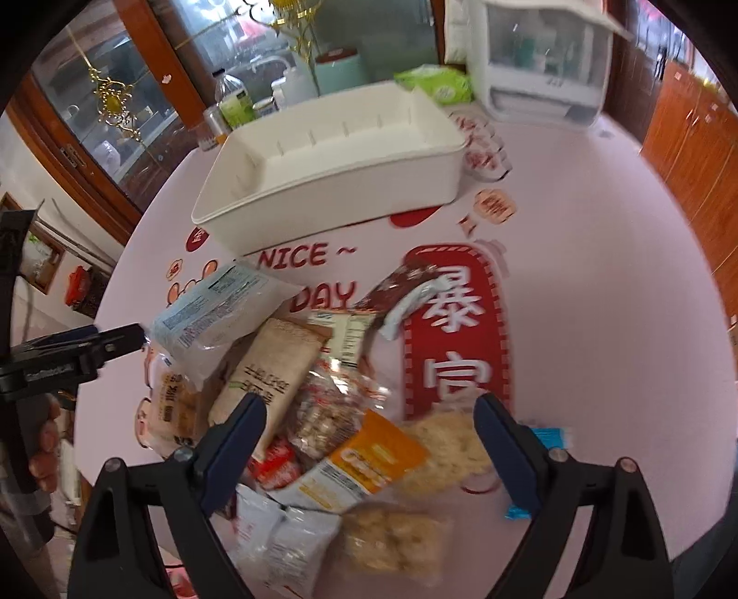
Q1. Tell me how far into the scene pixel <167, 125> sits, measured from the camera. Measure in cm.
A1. About 105.7 centimetres.

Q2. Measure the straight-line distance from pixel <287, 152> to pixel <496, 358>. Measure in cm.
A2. Estimated: 45.8 centimetres.

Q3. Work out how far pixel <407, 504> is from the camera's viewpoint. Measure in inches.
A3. About 7.5 inches from the camera.

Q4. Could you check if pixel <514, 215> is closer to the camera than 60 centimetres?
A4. Yep.

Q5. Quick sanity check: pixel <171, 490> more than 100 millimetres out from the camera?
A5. Nope.

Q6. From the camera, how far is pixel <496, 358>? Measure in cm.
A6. Somewhere near 22.7 centimetres.

